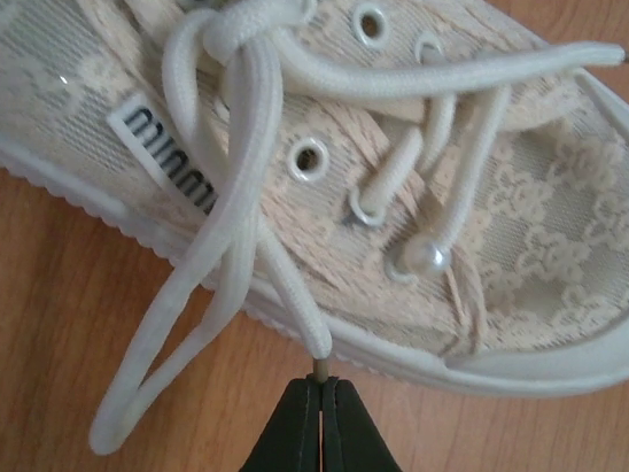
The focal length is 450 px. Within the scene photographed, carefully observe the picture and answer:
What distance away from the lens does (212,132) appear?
7.2 centimetres

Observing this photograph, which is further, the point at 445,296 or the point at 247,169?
the point at 445,296

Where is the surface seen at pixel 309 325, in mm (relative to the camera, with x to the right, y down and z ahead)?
(-1, 17, 83)

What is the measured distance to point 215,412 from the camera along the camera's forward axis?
133 mm

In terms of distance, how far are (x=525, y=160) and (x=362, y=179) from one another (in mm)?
55

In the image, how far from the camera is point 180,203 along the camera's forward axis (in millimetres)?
77

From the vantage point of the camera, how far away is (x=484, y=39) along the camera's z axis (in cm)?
9.6

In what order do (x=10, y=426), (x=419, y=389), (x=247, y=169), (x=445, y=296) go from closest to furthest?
1. (x=247, y=169)
2. (x=445, y=296)
3. (x=10, y=426)
4. (x=419, y=389)

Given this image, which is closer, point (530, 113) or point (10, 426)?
point (530, 113)

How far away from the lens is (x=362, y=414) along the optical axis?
0.072 m

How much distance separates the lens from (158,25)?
6.9cm

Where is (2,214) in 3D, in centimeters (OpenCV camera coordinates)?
(-8.4, -0.6, 12.0)

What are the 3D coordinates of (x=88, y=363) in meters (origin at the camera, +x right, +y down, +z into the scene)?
(-0.063, 0.036, 0.125)

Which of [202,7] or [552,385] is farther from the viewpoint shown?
[552,385]

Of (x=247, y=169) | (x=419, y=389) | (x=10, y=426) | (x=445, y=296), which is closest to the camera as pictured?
(x=247, y=169)

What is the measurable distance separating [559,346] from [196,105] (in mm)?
93

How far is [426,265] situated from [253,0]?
5.6 cm

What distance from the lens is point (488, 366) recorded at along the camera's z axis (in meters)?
0.101

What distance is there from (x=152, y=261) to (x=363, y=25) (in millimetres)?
85

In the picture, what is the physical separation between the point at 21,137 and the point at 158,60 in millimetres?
26

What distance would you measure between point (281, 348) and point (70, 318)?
60mm

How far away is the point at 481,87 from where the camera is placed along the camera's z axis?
0.088 metres

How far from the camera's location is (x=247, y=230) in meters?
0.073
